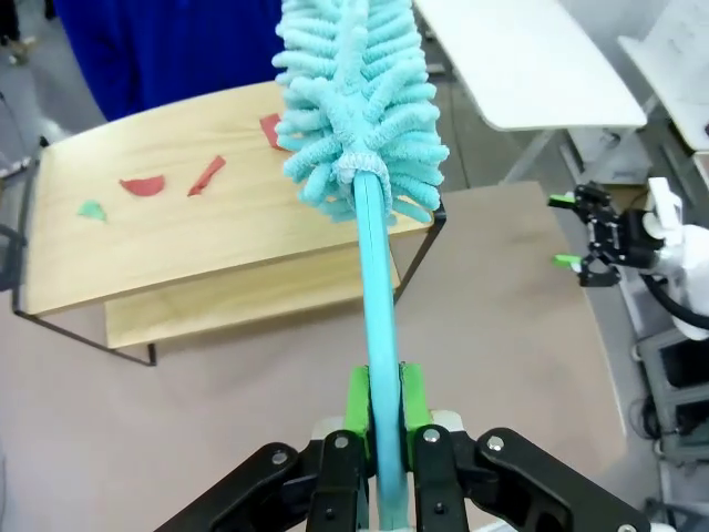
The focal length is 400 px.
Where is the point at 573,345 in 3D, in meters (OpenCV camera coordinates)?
(0.406, 0.138, 0.682)

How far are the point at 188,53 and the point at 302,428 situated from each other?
604mm

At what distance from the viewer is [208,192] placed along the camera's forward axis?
338mm

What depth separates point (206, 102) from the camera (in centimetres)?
37.3

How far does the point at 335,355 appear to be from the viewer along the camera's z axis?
0.639 metres

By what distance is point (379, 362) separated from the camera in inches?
4.90

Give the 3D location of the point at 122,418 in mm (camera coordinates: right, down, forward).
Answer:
(-398, 245, 564)

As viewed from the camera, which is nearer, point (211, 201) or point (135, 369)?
point (211, 201)

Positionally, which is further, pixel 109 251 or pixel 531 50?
pixel 531 50

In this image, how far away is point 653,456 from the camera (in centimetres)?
155.0

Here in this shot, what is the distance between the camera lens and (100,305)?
2.046 ft

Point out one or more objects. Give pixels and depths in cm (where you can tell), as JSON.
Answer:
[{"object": "teal fluffy duster", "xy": [351, 94]}, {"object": "top board", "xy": [167, 238], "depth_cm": 32.1}]

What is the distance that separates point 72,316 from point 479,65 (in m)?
1.097

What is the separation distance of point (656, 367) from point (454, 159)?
4.808ft

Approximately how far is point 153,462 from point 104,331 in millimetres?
243

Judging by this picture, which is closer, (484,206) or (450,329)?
(450,329)

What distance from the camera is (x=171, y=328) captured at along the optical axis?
46.9 centimetres

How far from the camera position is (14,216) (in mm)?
1560
